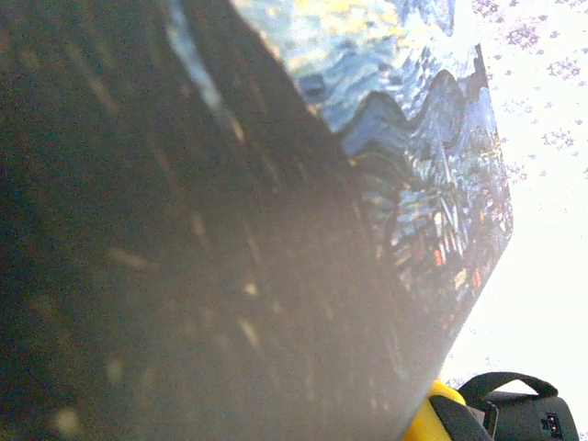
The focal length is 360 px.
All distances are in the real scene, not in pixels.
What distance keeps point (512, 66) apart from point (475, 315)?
0.452 m

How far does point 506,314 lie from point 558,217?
0.194 meters

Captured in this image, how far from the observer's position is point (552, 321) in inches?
24.88

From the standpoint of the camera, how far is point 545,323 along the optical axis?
2.086ft

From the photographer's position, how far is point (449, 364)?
68.7 cm

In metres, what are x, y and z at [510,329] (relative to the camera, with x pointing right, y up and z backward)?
(0.387, -0.198, -0.653)

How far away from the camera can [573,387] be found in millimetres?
629

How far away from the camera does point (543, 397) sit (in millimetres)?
216

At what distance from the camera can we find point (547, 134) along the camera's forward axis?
2.023 ft

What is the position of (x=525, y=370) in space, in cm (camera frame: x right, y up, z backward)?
(41.5, -27.3, -64.9)

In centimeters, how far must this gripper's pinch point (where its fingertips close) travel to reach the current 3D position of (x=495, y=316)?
68.6

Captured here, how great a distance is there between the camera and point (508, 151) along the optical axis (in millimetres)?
636

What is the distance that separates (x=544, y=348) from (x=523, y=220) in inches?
9.15

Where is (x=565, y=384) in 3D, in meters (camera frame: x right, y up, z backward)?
(0.474, -0.290, -0.633)

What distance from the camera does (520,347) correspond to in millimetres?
649

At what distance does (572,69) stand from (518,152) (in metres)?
0.155

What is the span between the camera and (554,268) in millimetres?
626

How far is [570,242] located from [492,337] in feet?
0.706

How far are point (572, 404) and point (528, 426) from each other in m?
0.588
